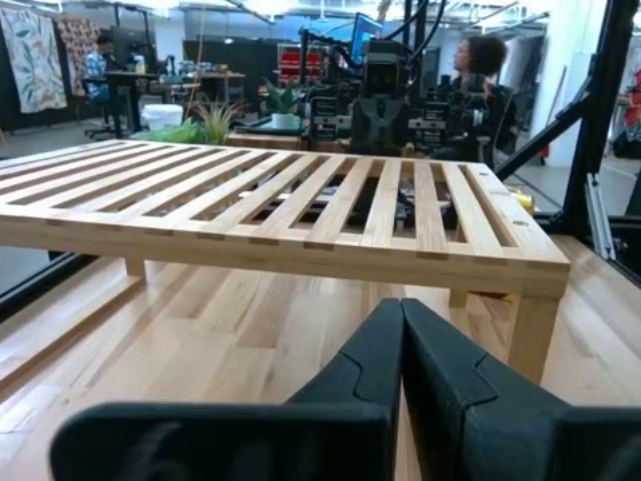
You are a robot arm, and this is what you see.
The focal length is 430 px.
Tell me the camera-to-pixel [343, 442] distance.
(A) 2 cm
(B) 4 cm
(B) 4 cm
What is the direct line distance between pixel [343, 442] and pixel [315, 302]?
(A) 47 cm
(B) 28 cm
(A) 47 cm
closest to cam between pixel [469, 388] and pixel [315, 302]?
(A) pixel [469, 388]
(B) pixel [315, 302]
(A) pixel [469, 388]
